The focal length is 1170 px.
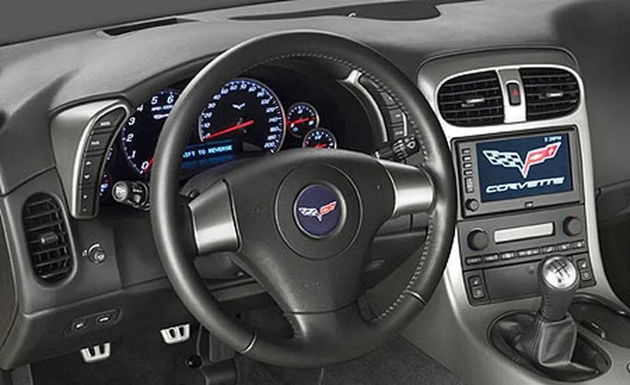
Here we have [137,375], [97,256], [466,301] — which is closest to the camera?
[97,256]

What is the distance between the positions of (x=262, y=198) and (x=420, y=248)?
0.53m

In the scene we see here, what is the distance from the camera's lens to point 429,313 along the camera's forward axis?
2.17 meters

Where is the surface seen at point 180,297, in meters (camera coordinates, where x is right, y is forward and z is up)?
(-0.18, 1.55, -0.14)

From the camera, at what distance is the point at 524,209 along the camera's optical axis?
213 centimetres

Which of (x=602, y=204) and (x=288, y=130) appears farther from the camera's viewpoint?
(x=602, y=204)

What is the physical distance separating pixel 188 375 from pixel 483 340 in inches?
26.3

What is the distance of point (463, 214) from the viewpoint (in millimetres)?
2102

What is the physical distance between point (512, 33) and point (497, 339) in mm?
563

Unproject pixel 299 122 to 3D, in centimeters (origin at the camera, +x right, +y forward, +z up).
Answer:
(-3, 200, 12)

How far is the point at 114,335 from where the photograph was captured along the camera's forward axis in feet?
6.15

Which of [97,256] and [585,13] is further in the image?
[585,13]

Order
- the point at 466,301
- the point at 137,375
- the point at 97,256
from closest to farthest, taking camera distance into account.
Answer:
the point at 97,256 < the point at 466,301 < the point at 137,375

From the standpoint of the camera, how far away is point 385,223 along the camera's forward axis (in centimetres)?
183

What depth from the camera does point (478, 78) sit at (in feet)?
6.80

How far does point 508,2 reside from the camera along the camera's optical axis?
2396 mm

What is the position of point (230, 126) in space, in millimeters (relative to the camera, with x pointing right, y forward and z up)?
(-138, 1915, 108)

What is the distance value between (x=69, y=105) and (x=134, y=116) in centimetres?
13

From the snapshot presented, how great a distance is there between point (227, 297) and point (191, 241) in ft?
1.18

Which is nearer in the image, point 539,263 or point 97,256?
point 97,256

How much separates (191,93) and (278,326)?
0.87 meters

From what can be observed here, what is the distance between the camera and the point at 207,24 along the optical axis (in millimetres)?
2000

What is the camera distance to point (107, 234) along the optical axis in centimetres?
177
